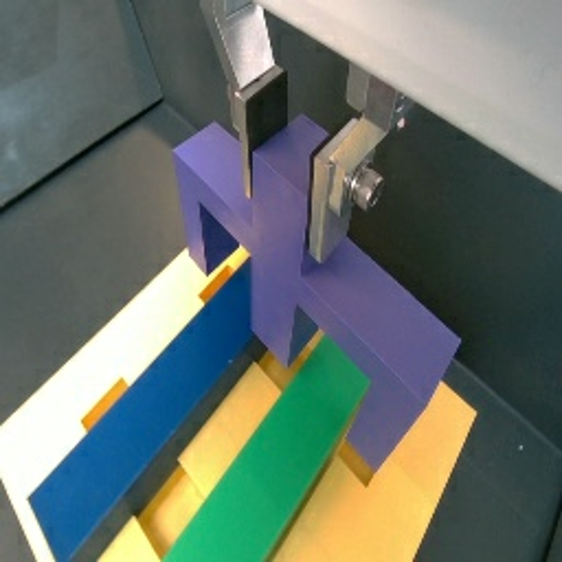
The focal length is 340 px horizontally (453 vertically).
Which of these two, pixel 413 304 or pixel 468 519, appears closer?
pixel 413 304

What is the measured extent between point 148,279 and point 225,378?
0.535 ft

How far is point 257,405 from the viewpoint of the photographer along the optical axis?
0.23m

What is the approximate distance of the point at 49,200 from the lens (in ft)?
1.28

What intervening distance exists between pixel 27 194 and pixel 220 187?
0.34 meters

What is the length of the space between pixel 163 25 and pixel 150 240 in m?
0.20

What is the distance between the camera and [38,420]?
0.23 m

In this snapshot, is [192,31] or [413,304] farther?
[192,31]

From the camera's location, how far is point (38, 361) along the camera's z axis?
11.89 inches

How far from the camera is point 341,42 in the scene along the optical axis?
0.08 meters

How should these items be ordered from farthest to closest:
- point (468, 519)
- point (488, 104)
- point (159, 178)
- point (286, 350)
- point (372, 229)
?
point (159, 178) → point (372, 229) → point (468, 519) → point (286, 350) → point (488, 104)

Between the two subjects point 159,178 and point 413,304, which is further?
point 159,178

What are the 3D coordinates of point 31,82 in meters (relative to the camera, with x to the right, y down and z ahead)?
(-0.283, -0.174, 0.395)

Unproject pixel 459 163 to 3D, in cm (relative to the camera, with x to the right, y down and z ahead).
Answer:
(13.5, -6.4, 24.8)

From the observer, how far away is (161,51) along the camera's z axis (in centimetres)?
43.5

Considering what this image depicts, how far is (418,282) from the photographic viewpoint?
1.004 feet

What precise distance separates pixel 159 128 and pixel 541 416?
1.535ft

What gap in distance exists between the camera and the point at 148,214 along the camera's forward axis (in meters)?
0.38

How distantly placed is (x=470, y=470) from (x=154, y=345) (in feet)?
0.82

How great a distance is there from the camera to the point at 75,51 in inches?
16.45

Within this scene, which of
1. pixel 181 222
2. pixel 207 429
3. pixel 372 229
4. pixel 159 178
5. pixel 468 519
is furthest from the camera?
pixel 159 178

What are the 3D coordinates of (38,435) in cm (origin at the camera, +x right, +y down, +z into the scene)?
(-15.3, 7.6, 22.0)

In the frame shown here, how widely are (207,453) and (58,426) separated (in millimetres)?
100
